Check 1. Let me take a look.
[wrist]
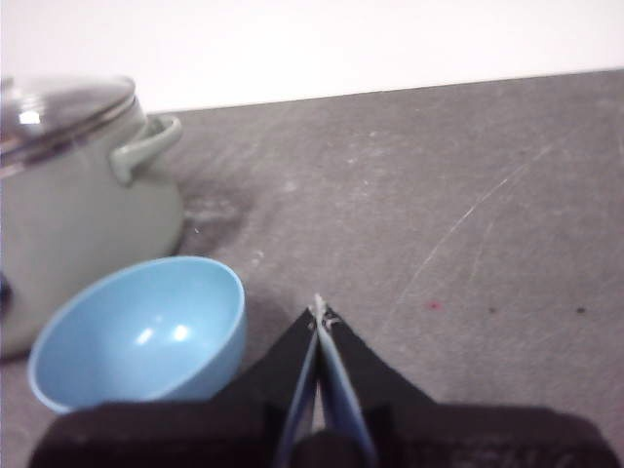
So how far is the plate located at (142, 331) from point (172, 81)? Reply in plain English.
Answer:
They're about 24.7 in apart.
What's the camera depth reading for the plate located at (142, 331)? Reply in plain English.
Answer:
Approximately 11.7 in.
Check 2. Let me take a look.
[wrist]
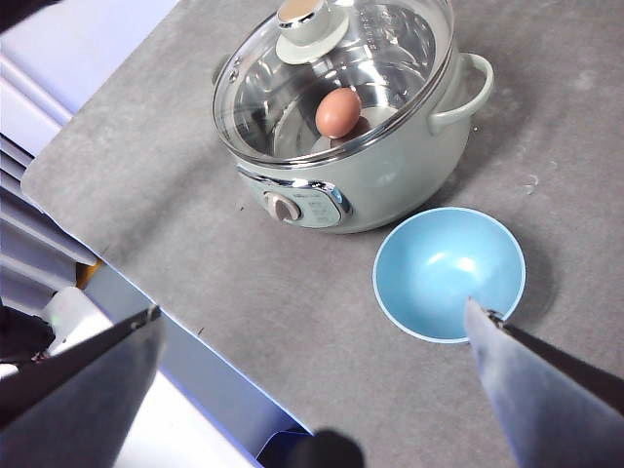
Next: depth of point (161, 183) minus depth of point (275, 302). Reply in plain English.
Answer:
6.3 in behind.
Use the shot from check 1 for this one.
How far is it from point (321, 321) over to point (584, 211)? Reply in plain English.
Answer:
Around 13.3 in, point to point.
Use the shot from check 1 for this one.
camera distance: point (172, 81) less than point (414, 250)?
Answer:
nope
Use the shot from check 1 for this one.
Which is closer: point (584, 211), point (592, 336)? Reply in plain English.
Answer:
Pretty sure it's point (592, 336).
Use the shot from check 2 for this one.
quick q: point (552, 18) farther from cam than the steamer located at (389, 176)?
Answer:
yep
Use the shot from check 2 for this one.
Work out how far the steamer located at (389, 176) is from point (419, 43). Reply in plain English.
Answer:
Roughly 5.8 in.
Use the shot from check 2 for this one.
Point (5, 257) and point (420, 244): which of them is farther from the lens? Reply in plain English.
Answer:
I think point (5, 257).
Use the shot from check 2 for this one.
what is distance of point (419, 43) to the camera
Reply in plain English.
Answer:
I'd say 16.8 in.
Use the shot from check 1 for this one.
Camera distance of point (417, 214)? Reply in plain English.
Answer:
The camera is 16.0 in from point (417, 214).
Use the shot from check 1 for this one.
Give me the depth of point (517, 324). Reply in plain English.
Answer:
It's roughly 11.0 in from the lens.
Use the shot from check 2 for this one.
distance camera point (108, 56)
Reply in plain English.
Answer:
53.0 in, roughly.
